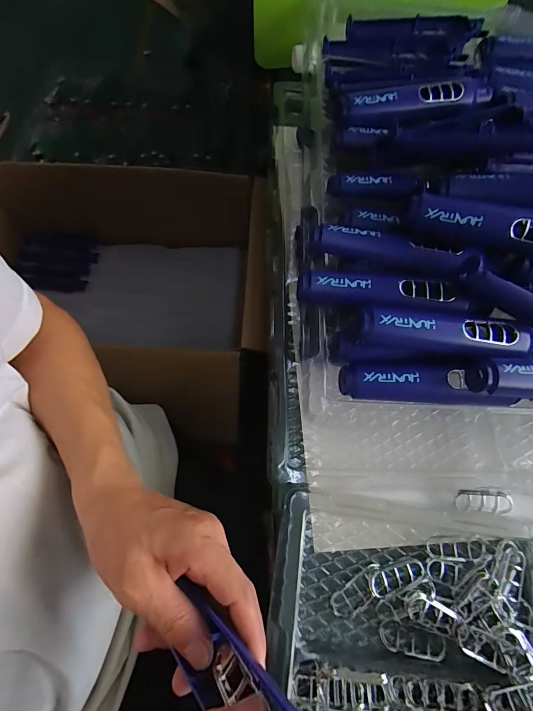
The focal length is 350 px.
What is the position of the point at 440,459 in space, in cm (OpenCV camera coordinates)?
(17.2, 10.3, 35.1)

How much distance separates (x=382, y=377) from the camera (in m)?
0.292

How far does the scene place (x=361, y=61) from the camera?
17.82 inches

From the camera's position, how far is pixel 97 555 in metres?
0.230

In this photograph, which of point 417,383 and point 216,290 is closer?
point 417,383

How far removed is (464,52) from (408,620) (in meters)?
0.635

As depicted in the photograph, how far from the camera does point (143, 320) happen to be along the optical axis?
2.480ft

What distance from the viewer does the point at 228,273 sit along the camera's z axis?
780 mm

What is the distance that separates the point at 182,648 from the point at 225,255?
723mm

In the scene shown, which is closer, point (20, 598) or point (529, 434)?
point (20, 598)

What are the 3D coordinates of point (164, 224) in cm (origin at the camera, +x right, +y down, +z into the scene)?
(-22.4, -28.9, 78.3)

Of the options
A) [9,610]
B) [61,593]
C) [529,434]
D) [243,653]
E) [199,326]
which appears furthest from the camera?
[199,326]

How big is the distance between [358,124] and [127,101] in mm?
840

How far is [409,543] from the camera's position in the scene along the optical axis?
12.72 inches

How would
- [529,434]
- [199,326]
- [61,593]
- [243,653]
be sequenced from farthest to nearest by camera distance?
1. [199,326]
2. [529,434]
3. [61,593]
4. [243,653]

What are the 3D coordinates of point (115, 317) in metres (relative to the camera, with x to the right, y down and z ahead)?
(-0.320, -0.080, 0.750)

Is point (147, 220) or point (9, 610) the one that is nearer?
point (9, 610)

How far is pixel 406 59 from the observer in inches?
17.68

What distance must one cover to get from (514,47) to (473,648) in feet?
2.183

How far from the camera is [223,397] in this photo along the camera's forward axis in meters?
0.530

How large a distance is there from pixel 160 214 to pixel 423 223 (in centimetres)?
60.7

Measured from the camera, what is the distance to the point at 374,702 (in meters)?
0.263

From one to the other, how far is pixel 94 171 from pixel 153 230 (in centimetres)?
16.0
